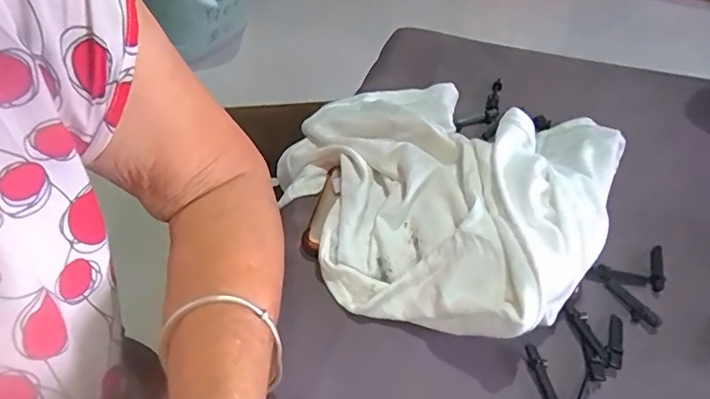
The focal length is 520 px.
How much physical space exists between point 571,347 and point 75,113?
269mm

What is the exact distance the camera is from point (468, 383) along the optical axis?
27.2 cm

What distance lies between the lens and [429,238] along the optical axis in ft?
0.991

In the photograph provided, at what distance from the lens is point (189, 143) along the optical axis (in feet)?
0.903

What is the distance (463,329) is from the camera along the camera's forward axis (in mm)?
276

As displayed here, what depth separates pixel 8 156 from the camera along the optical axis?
0.208m

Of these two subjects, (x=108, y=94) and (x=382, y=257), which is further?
(x=382, y=257)

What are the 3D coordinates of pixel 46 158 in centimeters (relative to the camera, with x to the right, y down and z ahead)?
(-13.2, -1.7, 22.1)

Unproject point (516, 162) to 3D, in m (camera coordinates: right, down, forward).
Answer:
(0.095, -0.022, 0.309)

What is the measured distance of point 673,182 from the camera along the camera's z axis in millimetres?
395

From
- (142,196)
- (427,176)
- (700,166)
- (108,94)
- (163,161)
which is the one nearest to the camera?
(108,94)

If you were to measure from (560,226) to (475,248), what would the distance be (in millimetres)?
46

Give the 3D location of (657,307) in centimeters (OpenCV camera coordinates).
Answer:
(17.1, 6.1, 29.9)

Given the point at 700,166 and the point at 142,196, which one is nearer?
the point at 142,196

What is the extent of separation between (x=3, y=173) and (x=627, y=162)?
421 millimetres

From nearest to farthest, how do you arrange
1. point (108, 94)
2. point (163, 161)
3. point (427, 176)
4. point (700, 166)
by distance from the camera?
point (108, 94), point (163, 161), point (427, 176), point (700, 166)

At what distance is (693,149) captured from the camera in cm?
40.0

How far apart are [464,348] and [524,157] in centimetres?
11.7

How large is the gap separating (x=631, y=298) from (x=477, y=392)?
11.0cm

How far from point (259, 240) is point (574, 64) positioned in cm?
35.7

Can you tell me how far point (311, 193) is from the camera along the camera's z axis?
1.202 feet

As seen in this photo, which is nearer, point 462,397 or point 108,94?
point 108,94

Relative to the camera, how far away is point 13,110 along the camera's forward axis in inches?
7.95
